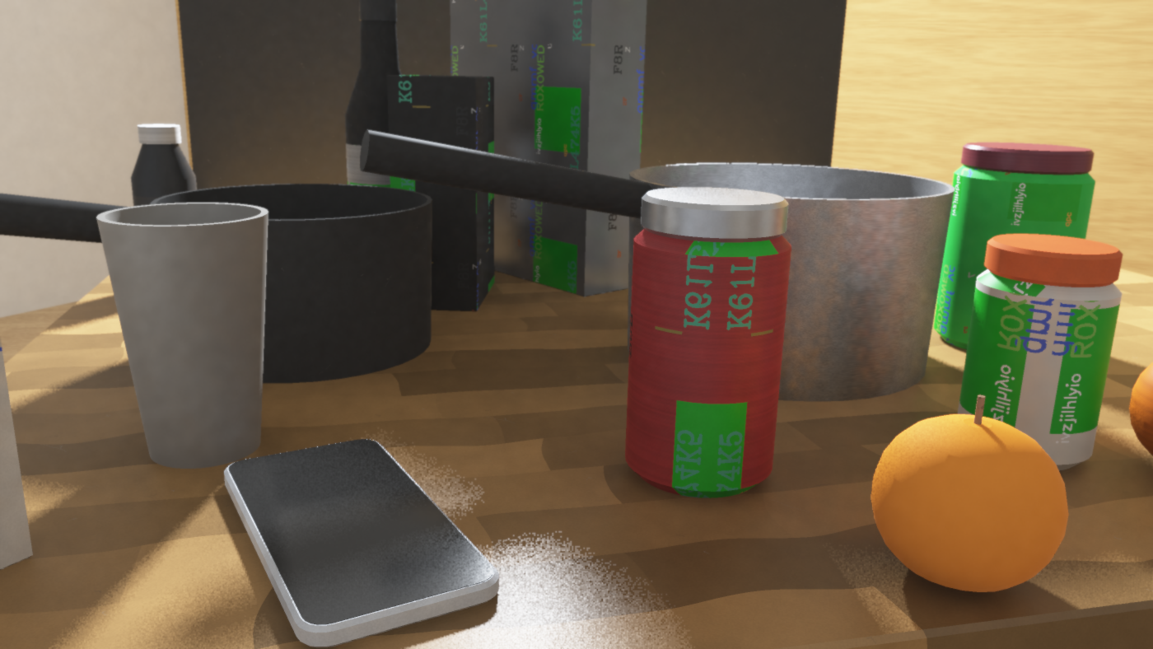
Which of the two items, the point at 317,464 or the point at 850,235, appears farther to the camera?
the point at 850,235

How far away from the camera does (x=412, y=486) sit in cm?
38.3

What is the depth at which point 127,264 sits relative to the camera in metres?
0.382

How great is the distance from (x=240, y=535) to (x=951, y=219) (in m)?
0.497

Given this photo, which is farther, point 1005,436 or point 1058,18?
point 1058,18

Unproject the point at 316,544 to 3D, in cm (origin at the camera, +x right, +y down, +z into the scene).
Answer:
(-9.5, 8.1, 33.4)

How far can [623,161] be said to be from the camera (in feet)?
2.441

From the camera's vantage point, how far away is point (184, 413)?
1.326 ft

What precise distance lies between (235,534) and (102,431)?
0.143 meters

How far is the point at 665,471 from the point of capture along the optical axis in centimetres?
39.3

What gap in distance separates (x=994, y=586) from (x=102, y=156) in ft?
13.956

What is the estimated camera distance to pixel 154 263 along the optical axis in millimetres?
379

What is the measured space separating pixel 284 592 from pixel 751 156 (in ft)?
4.149

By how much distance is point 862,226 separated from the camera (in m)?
0.492

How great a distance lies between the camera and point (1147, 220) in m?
2.506

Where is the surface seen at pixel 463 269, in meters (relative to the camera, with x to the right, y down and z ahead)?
(-0.085, -0.041, 0.686)

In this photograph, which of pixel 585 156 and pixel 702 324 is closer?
pixel 702 324
